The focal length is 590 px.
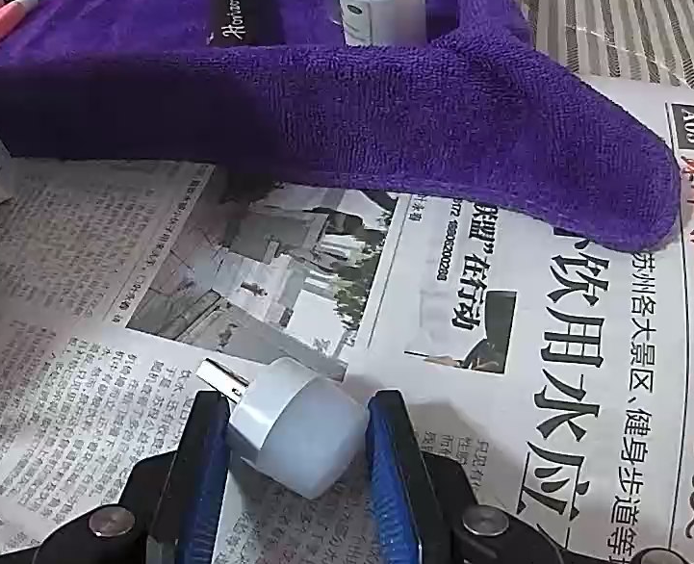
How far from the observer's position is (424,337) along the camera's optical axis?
14.0cm

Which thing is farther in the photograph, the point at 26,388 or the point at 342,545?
the point at 26,388

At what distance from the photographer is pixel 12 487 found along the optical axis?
4.82 inches

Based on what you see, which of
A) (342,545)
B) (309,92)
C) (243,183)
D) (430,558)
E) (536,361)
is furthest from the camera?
(243,183)

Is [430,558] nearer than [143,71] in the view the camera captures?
Yes

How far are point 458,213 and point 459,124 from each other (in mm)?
25

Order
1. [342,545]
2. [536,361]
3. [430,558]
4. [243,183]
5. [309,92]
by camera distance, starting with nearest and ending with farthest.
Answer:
1. [430,558]
2. [342,545]
3. [536,361]
4. [309,92]
5. [243,183]

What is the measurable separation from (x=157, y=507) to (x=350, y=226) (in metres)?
0.099

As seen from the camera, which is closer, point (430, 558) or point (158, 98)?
point (430, 558)

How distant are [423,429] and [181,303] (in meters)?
0.072

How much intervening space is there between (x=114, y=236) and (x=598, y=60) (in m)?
0.180

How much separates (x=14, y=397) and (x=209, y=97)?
0.100 m

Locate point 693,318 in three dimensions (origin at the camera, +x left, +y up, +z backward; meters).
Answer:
(-0.086, -0.010, -0.129)

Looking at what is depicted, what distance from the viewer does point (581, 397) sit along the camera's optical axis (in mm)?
124

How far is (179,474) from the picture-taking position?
0.294ft

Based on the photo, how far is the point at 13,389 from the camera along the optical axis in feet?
0.461

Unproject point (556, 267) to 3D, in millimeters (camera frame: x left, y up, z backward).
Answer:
(-54, 3, -145)

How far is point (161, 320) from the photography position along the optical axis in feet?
0.493

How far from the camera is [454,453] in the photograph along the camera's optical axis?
0.122 meters

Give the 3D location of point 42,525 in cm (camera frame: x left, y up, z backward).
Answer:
(6.8, -5.7, -11.5)

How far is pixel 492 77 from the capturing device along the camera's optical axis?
0.137 metres

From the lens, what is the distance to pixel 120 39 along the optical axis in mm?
230

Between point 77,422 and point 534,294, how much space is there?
11.8 cm
